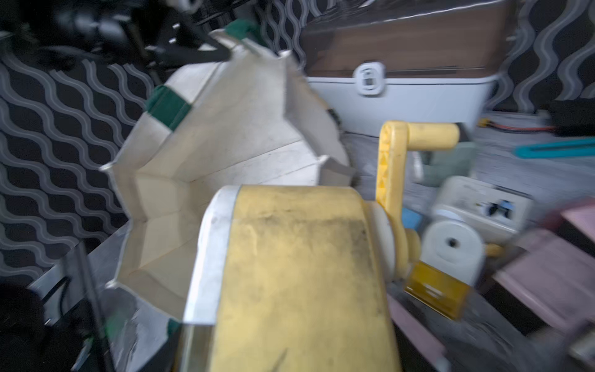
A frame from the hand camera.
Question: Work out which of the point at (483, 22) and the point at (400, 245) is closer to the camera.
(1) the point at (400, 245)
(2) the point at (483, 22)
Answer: (1)

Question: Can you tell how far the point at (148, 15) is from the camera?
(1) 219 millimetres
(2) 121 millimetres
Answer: (1)

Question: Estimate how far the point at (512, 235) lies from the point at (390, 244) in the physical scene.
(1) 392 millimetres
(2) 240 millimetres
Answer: (2)

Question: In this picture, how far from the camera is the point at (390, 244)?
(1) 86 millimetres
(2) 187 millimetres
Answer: (1)

